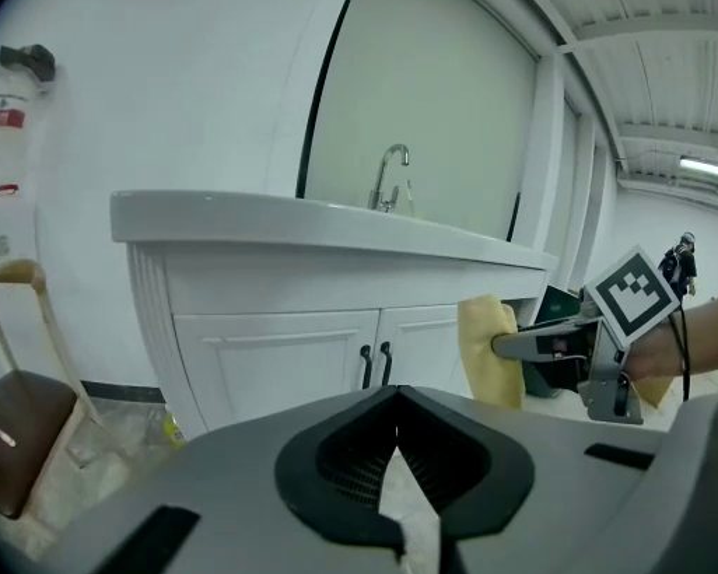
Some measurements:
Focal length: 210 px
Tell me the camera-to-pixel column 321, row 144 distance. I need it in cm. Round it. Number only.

76

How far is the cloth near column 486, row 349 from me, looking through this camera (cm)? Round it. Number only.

23

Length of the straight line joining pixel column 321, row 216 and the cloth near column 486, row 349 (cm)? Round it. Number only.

25

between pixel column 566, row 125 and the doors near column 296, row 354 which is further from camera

pixel column 566, row 125

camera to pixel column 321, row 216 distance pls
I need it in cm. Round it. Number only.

22

